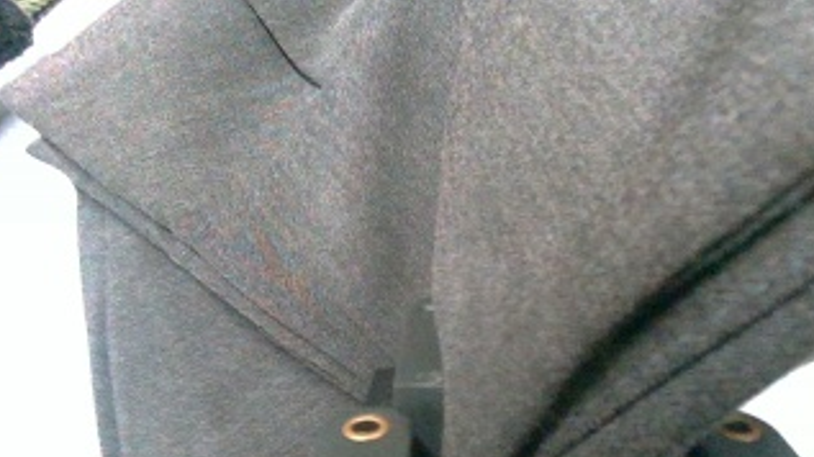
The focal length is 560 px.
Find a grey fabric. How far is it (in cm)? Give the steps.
Pixel: (163, 376)
Edges: (103, 452), (220, 300)
Span in the image = sqrt((220 - 103)^2 + (452 - 300)^2) = 192 px
Physical span: about 4.7 cm
Distance from the camera = focal length * physical span / span in the image = 560 * 4.7 / 192 = 13.7 cm
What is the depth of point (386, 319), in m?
0.15
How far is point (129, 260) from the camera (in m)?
0.16
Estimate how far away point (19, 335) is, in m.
0.17
